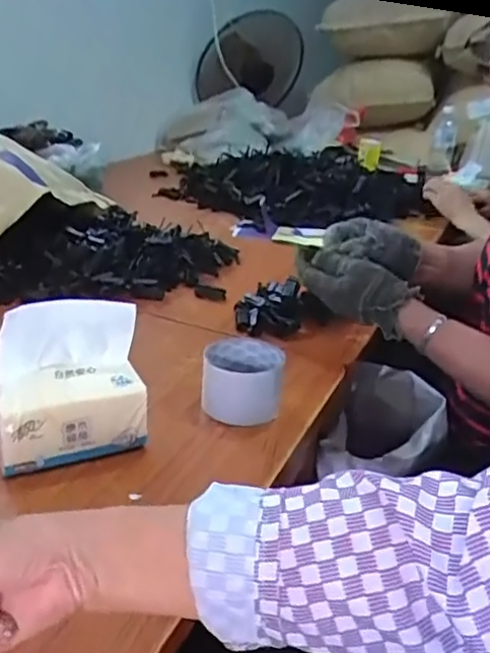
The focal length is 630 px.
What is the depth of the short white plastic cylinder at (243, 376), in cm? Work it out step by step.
Edges: (243, 336), (243, 427)
Real size ~ 9.7 cm
Size in the image = 427 - 336 = 91 px
Depth = focal length * real size / size in the image = 630 * 9.7 / 91 = 67.2 cm
